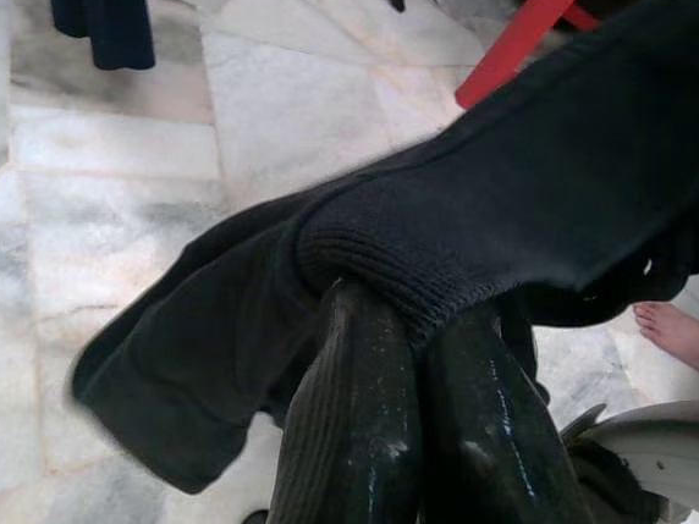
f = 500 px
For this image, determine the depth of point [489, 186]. About 0.113m.
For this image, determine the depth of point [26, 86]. About 0.808m.
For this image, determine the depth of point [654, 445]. About 0.335m.
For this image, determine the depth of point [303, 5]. About 1.025m.
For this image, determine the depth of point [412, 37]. About 1.069m.
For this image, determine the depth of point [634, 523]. About 0.355m.
